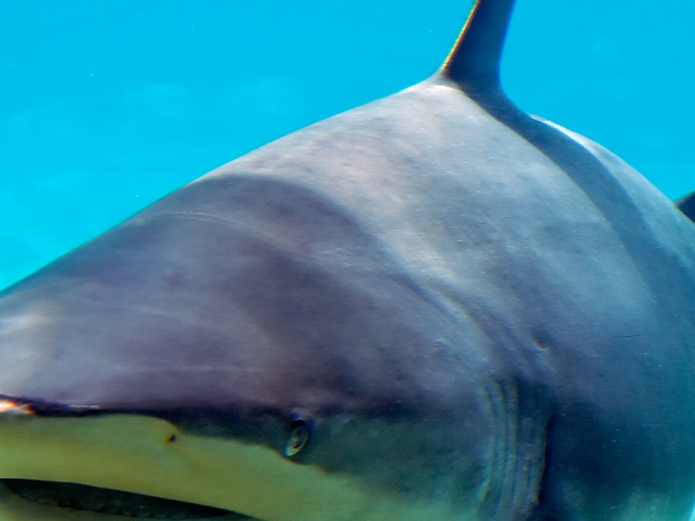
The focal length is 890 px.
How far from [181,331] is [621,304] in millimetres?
1282

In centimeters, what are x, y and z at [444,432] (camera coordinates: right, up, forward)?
(16, -28, 141)

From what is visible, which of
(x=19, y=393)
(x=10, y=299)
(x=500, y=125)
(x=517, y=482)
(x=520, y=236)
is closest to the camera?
(x=19, y=393)

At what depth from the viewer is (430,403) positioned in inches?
54.9

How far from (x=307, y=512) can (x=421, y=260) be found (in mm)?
615

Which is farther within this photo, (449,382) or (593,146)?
(593,146)

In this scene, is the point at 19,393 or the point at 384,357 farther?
the point at 384,357

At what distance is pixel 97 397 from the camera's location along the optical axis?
1.02 m

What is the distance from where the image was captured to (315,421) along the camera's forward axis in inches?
47.3

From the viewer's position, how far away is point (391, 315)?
4.84 feet

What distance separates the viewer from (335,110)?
51.7 metres

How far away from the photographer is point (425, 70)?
68311mm

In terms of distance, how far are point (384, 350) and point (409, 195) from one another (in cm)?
57

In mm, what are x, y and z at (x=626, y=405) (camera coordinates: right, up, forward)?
(644, -337, 1986)

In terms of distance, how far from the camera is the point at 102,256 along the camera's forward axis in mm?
1410

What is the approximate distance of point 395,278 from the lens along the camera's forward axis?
5.24ft

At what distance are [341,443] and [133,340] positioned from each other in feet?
1.03

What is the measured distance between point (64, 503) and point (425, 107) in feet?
4.78

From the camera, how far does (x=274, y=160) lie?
74.3 inches

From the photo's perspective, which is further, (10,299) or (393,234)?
(393,234)

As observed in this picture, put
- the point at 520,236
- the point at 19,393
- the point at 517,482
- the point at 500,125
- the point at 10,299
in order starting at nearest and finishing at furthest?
the point at 19,393, the point at 10,299, the point at 517,482, the point at 520,236, the point at 500,125

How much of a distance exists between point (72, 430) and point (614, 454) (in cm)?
129

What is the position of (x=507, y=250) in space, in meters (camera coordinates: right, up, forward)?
(0.35, 0.02, 1.93)
